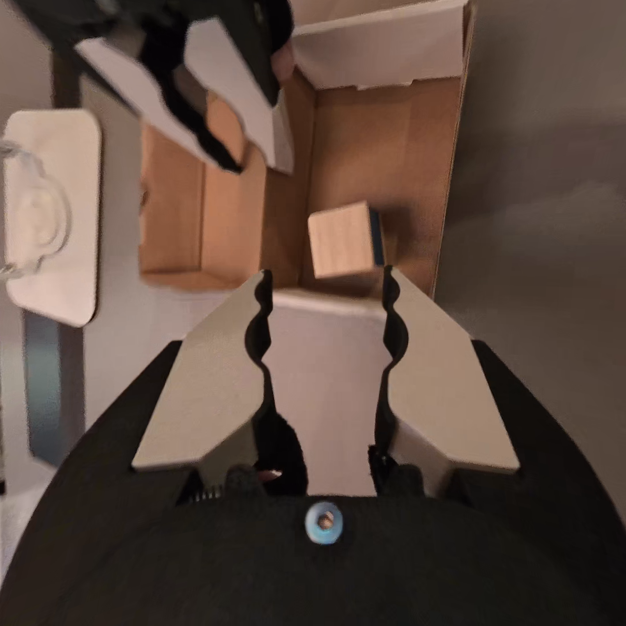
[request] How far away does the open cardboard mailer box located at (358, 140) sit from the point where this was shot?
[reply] Approx. 21.3 cm
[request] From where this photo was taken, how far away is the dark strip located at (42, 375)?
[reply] Approx. 41.7 cm
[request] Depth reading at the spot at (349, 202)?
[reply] Approx. 22.3 cm
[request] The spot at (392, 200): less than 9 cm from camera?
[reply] No
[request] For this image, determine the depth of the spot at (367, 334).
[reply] Approx. 23.2 cm
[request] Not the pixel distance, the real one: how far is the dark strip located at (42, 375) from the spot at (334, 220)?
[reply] Approx. 44.3 cm
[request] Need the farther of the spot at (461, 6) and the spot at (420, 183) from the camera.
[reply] The spot at (420, 183)
